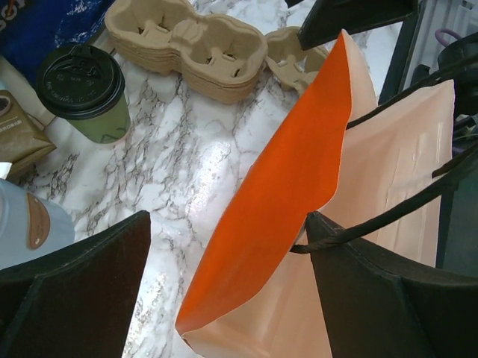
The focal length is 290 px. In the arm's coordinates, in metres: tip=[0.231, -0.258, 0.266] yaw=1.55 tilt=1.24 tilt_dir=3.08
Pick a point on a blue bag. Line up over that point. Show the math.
Blue bag: pixel (35, 26)
Spot straight below the gripper: (215, 263)
Error right in the picture ≈ -0.246 m
Error up in the picture ≈ 0.289 m
Picture right, in the arm's axes = (cos(yaw), sin(yaw)) = (cos(1.55), sin(1.55)) = (0.021, 1.000)
Picture up, in the arm's axes = (-sin(yaw), cos(yaw)) = (-1.000, 0.021)
Move = error right × picture right + error up × picture up = -0.246 × (0.021, 1.000) + 0.289 × (-1.000, 0.021) = (-0.294, -0.240) m
Goal = tip + move = (0.231, -0.258) + (-0.294, -0.240) = (-0.063, -0.498) m
Length of the move = √((-0.294)² + (-0.240)²) = 0.380 m
Lined up before moving (within 0.02 m)? 0.380 ≥ 0.02, so no
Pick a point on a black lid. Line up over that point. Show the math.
Black lid: pixel (80, 80)
Spot straight below the gripper: (215, 263)
Error right in the picture ≈ -0.153 m
Error up in the picture ≈ 0.176 m
Picture right, in the arm's axes = (cos(yaw), sin(yaw)) = (cos(1.55), sin(1.55)) = (0.021, 1.000)
Picture up, in the arm's axes = (-sin(yaw), cos(yaw)) = (-1.000, 0.021)
Move = error right × picture right + error up × picture up = -0.153 × (0.021, 1.000) + 0.176 × (-1.000, 0.021) = (-0.179, -0.149) m
Goal = tip + move = (0.231, -0.258) + (-0.179, -0.149) = (0.052, -0.407) m
Length of the move = √((-0.179)² + (-0.149)²) = 0.233 m
Lined up before moving (within 0.02 m)? 0.233 ≥ 0.02, so no
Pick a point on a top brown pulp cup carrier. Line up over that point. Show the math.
Top brown pulp cup carrier: pixel (218, 51)
Spot straight below the gripper: (215, 263)
Error right in the picture ≈ -0.006 m
Error up in the picture ≈ 0.297 m
Picture right, in the arm's axes = (cos(yaw), sin(yaw)) = (cos(1.55), sin(1.55)) = (0.021, 1.000)
Picture up, in the arm's axes = (-sin(yaw), cos(yaw)) = (-1.000, 0.021)
Move = error right × picture right + error up × picture up = -0.006 × (0.021, 1.000) + 0.297 × (-1.000, 0.021) = (-0.297, 0.000) m
Goal = tip + move = (0.231, -0.258) + (-0.297, 0.000) = (-0.066, -0.258) m
Length of the move = √((-0.297)² + 0.000²) = 0.297 m
Lined up before moving (within 0.02 m)? 0.297 ≥ 0.02, so no
